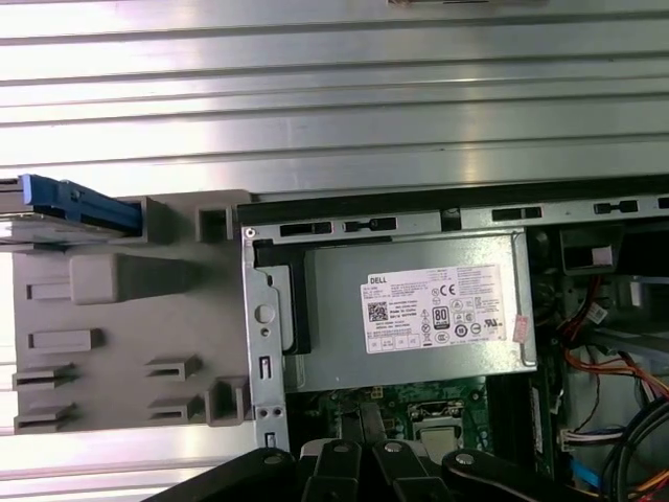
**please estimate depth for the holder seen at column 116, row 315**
36.6 cm

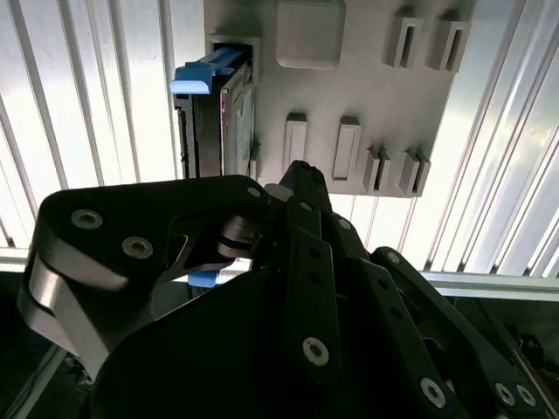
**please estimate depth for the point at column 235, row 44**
24.4 cm

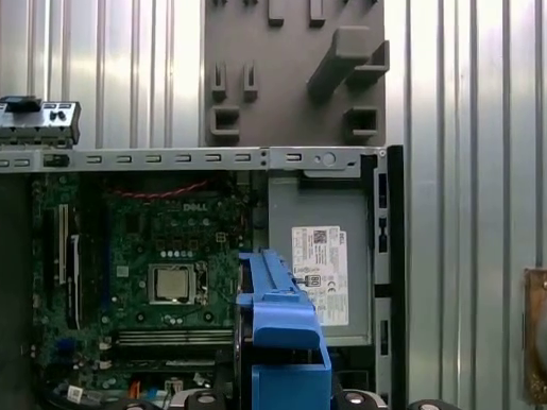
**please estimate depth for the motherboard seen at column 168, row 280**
45.2 cm

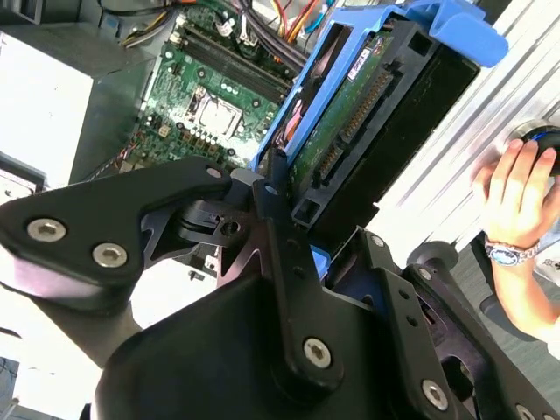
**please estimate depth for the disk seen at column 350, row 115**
11.4 cm

